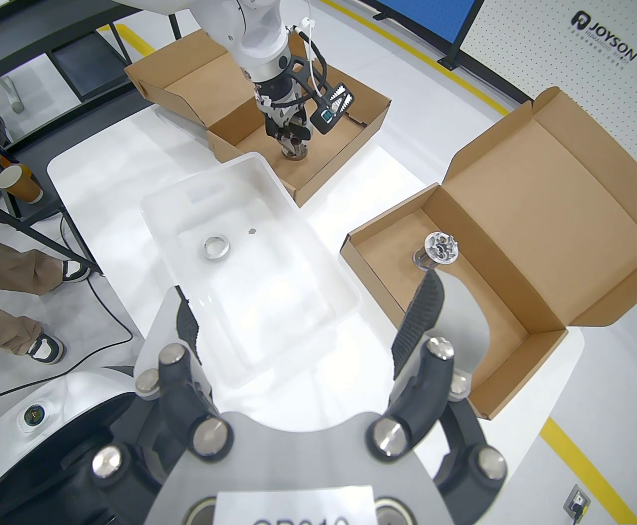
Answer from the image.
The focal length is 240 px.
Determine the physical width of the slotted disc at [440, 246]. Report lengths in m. approximately 0.053 metres
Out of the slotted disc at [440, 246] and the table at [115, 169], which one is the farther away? the table
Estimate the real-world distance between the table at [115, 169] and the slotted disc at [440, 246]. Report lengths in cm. approximately 63.8 centimetres
